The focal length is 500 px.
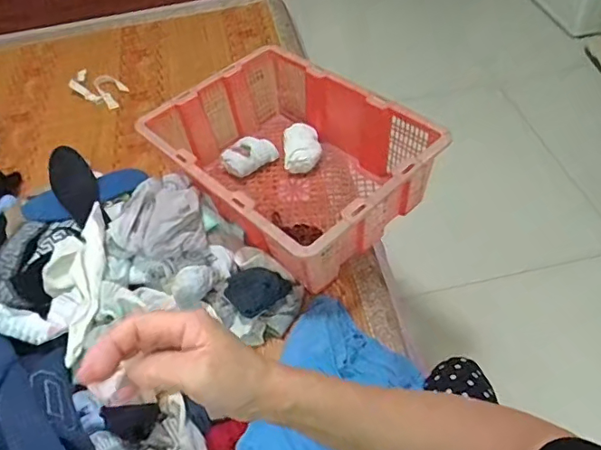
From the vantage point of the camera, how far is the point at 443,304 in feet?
4.39

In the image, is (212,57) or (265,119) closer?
(265,119)

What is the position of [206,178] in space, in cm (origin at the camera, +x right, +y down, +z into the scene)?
(-14.7, -7.3, 79.1)

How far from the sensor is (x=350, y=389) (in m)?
0.37

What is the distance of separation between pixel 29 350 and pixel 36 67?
89.0 centimetres

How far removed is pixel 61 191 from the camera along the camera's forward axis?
93.9cm

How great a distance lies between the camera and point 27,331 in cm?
72.8

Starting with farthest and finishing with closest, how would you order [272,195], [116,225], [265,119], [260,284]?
[265,119] → [272,195] → [116,225] → [260,284]

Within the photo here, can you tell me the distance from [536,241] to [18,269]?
1010mm

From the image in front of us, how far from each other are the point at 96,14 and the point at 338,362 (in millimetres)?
2188

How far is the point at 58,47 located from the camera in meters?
1.38

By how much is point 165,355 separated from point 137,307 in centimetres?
38.4

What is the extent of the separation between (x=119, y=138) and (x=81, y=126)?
11.5 centimetres

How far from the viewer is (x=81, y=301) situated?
782mm

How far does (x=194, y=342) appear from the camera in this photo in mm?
353

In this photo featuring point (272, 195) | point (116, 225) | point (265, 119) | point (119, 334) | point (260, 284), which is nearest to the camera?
point (119, 334)

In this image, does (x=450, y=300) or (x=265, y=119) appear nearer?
(x=265, y=119)

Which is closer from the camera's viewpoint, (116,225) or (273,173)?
(116,225)

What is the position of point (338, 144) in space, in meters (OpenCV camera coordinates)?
(0.076, -0.163, 1.014)

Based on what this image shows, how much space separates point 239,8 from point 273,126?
0.56 meters

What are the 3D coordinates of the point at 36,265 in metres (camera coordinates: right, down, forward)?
(-0.433, 0.066, 0.827)

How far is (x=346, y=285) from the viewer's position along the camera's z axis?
2.718ft

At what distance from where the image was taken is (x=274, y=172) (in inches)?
39.79
